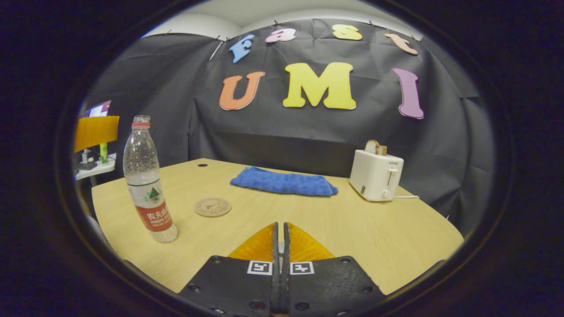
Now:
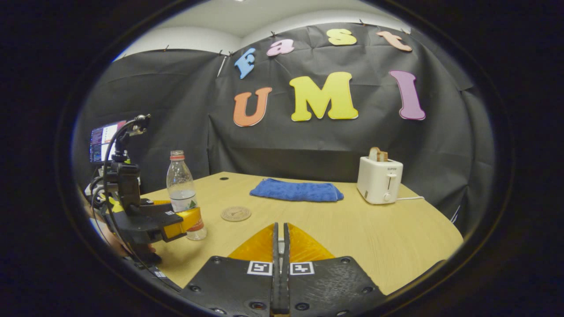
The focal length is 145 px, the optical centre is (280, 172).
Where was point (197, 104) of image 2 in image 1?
[184, 86]
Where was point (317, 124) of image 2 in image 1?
[311, 112]
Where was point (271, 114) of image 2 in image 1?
[261, 99]
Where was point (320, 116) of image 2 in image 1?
[314, 103]
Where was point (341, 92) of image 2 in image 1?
[340, 81]
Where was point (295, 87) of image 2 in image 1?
[290, 72]
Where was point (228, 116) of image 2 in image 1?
[213, 99]
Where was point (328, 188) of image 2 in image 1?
[319, 181]
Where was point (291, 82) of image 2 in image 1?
[286, 68]
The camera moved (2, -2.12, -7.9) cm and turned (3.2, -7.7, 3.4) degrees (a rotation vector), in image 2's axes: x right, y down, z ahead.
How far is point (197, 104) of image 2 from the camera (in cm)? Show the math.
Match in image 1: (184, 86)
Lens distortion: too large to triangulate
Depth ≈ 107.9 cm
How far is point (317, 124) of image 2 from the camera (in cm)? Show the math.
Match in image 1: (311, 112)
Lens distortion: too large to triangulate
Depth ≈ 73.7 cm
